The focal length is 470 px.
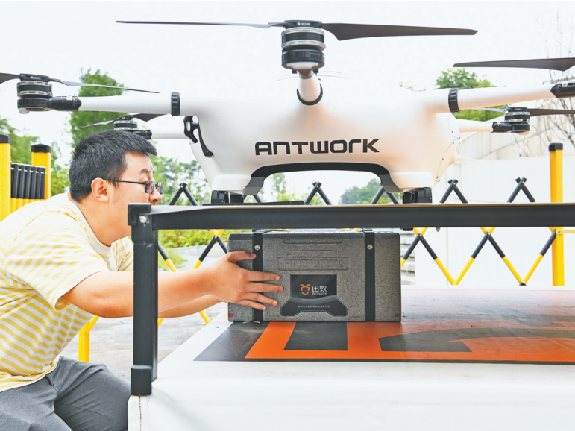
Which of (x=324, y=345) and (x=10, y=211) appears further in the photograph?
(x=10, y=211)

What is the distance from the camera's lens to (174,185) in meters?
11.6

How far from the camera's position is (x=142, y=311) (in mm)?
874

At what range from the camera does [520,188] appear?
3320mm

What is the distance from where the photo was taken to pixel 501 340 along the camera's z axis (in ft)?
3.78

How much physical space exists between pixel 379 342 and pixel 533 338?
385 millimetres

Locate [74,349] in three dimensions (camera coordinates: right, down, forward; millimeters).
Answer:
(-1653, 1037, 3639)

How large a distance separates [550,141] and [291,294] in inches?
331

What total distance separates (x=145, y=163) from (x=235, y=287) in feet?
1.53

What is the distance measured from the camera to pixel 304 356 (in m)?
1.04

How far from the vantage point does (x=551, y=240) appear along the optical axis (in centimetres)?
313

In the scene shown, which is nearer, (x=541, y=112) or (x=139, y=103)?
(x=139, y=103)

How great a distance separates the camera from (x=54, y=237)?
111cm

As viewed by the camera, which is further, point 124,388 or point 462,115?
point 462,115

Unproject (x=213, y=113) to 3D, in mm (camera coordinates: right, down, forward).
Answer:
(-222, -306, 1415)

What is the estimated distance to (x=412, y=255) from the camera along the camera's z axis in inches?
256

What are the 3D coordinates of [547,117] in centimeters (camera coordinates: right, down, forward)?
(471, -177, 857)

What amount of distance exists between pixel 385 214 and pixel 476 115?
1353cm

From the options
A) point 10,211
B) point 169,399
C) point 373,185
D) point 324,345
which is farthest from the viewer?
point 373,185

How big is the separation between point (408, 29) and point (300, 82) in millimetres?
307

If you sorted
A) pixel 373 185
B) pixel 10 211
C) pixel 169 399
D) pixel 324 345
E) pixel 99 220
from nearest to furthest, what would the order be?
1. pixel 169 399
2. pixel 324 345
3. pixel 99 220
4. pixel 10 211
5. pixel 373 185

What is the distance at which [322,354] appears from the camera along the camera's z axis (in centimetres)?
106

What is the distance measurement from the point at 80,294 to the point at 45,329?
1.05ft
